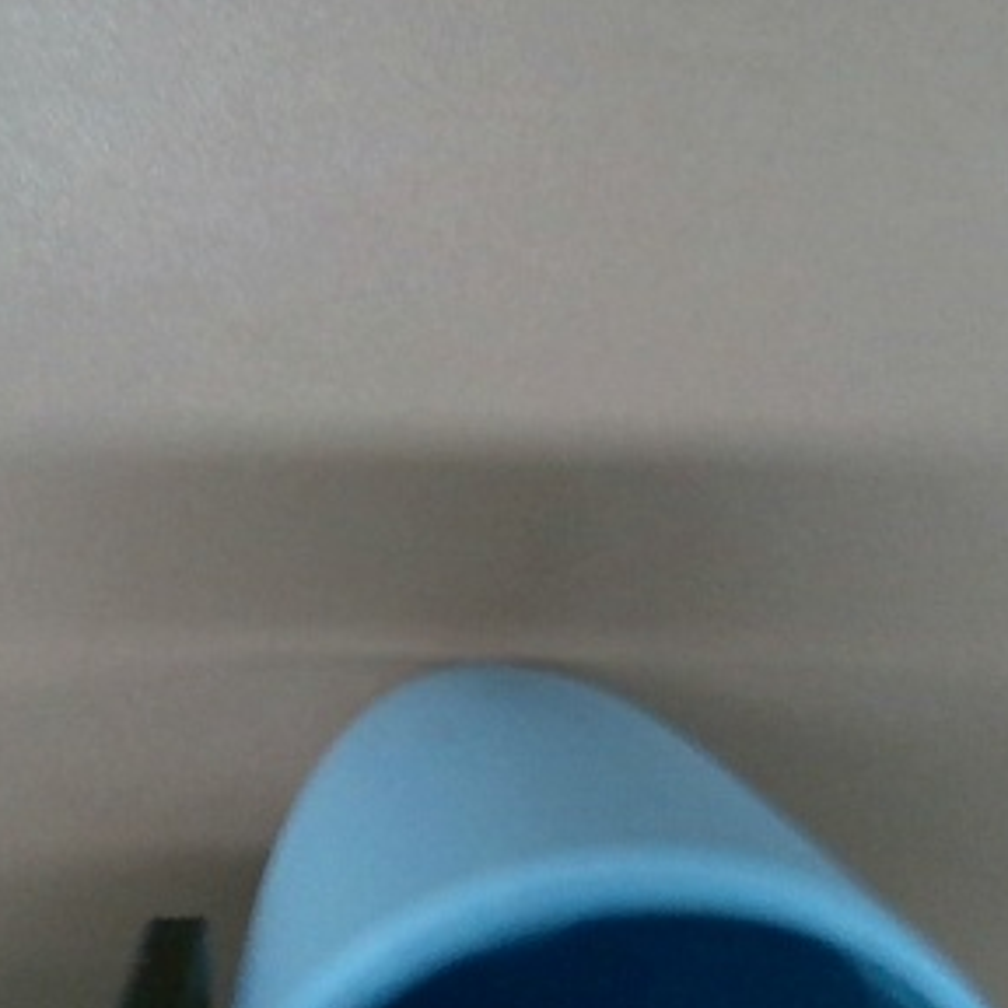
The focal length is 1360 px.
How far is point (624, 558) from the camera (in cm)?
21.4
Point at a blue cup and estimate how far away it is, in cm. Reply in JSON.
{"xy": [523, 890], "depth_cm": 13.7}
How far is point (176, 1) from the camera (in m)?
0.197
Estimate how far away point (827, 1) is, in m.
0.197
